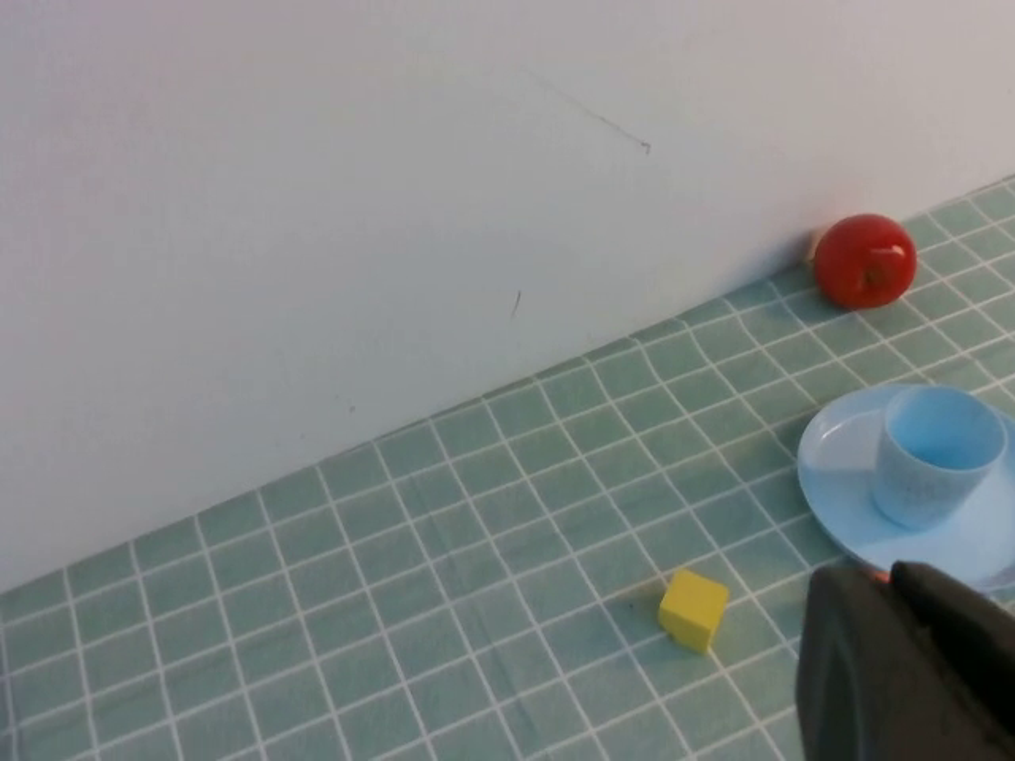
> Before I do anything, I need to know how wide the cup at (942, 439) is. Measure in millimetres. Reply in plain English.
I'd estimate 79 millimetres.
